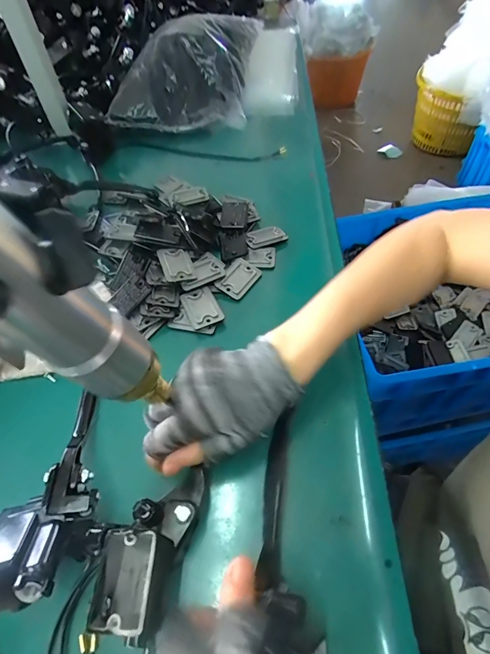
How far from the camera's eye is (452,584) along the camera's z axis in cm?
30.0

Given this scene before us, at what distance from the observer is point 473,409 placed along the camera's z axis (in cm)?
80.6

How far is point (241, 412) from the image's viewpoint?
27.5 centimetres

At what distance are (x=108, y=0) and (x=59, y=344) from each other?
100.0cm

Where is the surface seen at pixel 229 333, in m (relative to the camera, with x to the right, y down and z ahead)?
(-0.017, 0.008, 0.410)

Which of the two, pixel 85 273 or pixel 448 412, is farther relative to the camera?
pixel 448 412

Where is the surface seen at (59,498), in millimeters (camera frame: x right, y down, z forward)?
(-130, 121, 261)

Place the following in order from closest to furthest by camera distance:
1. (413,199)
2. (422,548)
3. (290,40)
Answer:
(422,548) < (290,40) < (413,199)

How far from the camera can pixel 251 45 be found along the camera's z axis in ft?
2.52

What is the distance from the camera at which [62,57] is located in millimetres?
683

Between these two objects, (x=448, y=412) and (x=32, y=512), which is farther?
(x=448, y=412)

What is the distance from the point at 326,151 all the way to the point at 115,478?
2.25 meters

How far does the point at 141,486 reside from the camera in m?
0.34

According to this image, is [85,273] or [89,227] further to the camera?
[89,227]

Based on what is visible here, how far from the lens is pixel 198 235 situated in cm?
45.3

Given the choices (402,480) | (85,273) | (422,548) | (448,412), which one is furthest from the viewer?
(448,412)

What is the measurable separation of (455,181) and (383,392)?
1795 mm

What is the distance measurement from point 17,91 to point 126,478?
718 millimetres

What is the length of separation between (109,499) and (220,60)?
75.0 centimetres

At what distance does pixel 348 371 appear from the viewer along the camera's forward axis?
360 millimetres

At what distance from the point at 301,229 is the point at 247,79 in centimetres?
43.9

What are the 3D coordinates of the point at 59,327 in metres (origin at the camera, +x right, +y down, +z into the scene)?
(-0.078, 0.000, 0.156)

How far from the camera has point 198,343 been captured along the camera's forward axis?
400 mm
